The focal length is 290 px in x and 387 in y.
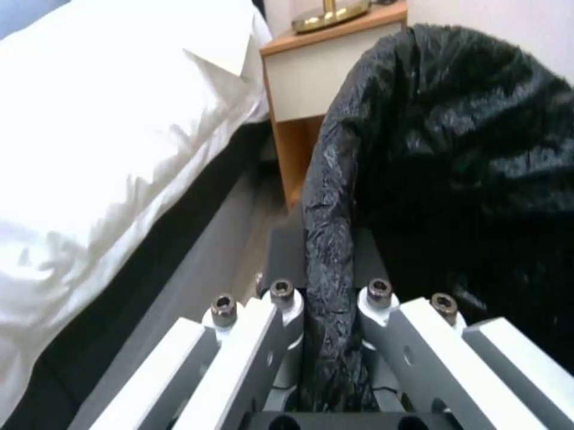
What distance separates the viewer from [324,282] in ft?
0.323

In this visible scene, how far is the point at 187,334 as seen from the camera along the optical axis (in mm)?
83

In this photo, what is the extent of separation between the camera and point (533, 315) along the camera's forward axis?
18.3 cm

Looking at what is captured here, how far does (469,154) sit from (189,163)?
0.522m

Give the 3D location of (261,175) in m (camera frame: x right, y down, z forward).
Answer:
(-0.120, -0.141, 1.339)

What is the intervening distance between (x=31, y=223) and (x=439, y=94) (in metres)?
0.421

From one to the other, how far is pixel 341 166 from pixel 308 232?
0.082 ft

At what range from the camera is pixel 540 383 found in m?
0.063

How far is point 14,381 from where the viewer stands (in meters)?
0.330

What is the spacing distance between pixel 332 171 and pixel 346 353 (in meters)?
0.053

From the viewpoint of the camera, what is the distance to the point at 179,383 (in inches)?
2.89

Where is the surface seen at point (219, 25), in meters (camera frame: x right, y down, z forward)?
(-0.137, -0.288, 0.584)

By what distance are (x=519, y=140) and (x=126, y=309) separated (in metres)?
0.558

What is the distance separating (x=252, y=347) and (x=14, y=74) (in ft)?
1.522

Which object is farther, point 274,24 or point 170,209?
point 274,24

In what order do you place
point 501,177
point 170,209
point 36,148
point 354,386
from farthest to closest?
point 170,209
point 36,148
point 501,177
point 354,386

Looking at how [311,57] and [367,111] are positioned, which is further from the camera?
[311,57]

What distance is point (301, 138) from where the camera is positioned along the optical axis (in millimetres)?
1118

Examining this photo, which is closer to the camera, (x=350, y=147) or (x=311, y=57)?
(x=350, y=147)

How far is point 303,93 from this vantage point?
0.827 meters

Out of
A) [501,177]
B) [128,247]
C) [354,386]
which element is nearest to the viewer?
[354,386]

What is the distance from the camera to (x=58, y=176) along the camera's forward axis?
369 millimetres

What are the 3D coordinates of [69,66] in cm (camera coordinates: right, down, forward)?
(-31.1, -16.0, 41.3)
